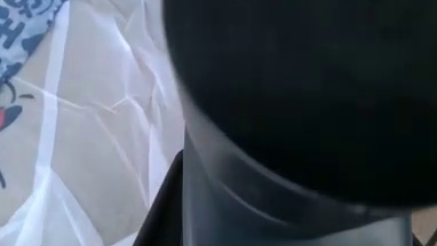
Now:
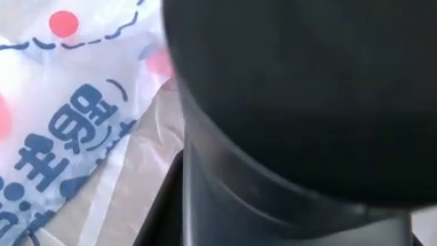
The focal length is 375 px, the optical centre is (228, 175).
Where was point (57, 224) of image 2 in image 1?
[25, 72]
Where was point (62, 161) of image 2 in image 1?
[19, 24]
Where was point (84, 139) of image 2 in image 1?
[33, 5]
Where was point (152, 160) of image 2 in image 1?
[91, 19]
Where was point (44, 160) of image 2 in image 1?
[4, 24]
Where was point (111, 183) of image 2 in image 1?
[62, 37]
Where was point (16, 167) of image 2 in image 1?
out of view
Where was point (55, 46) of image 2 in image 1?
out of view
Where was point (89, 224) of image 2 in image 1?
[51, 69]
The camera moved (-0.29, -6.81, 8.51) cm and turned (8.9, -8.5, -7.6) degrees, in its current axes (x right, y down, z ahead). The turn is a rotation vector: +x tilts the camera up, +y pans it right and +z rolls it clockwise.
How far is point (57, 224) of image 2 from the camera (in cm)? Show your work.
Match in image 1: (25, 72)
Lens distortion: small
Corrected for the turn = (25, 72) rotated by (-8.9, 8.5, 7.6) degrees = (107, 117)
Shift in y = 117 − 224 = -107 px
Pixels from centre = 117 − 175 = -58 px
Depth = (focal length × move down − pixels from centre × move ahead) / shift = (375 × (-6.81) − (-58) × 8.51) / (-107) = (-2553.75 − (-493.58)) / (-107) = -2060.17 / (-107) = 19.3 cm
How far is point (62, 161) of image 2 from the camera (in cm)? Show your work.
Match in image 1: (19, 24)
Lens distortion: small
Corrected for the turn = (19, 24) rotated by (-8.9, 8.5, 7.6) degrees = (110, 76)
Shift in y = 76 − 161 = -85 px
Pixels from centre = 76 − 175 = -99 px
Depth = (focal length × move down − pixels from centre × move ahead) / shift = (375 × (-6.81) − (-99) × 8.51) / (-85) = (-2553.75 − (-842.49)) / (-85) = -1711.26 / (-85) = 20.1 cm
